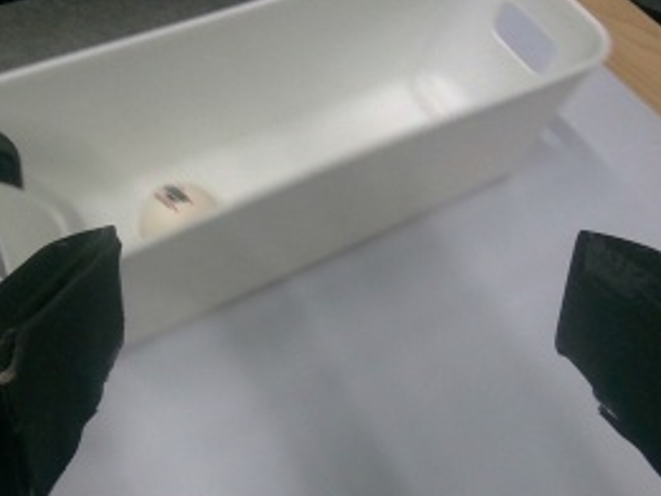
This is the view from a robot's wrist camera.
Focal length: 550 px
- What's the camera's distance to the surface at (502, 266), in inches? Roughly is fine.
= 12
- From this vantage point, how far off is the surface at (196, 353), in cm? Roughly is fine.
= 26
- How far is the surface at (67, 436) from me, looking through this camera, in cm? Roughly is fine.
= 7
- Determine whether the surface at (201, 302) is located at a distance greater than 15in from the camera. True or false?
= false
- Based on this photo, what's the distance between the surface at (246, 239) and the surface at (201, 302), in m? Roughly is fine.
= 0.05
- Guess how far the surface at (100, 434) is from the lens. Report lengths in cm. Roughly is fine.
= 24
